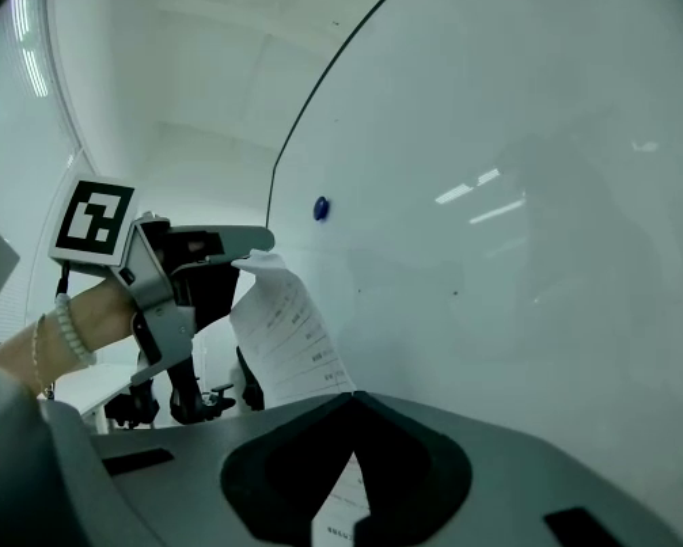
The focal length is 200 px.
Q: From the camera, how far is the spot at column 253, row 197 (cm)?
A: 268cm
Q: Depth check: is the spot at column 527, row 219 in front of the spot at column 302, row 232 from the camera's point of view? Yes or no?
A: Yes
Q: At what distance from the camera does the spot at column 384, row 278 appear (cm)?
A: 14cm
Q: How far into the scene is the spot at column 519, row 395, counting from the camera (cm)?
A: 6cm
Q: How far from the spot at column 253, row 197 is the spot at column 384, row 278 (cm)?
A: 302cm
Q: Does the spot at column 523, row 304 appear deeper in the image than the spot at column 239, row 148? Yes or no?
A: No
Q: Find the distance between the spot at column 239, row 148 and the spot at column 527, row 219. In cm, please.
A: 347cm
